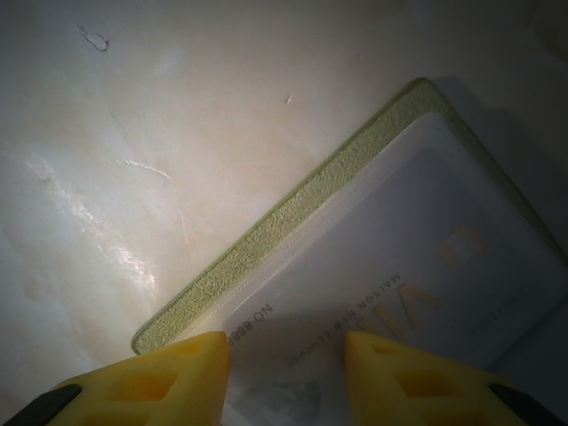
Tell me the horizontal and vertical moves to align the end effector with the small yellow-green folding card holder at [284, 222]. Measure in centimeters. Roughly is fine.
Left by 0 cm / up by 3 cm.
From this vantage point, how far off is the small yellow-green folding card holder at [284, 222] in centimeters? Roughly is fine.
9 cm.
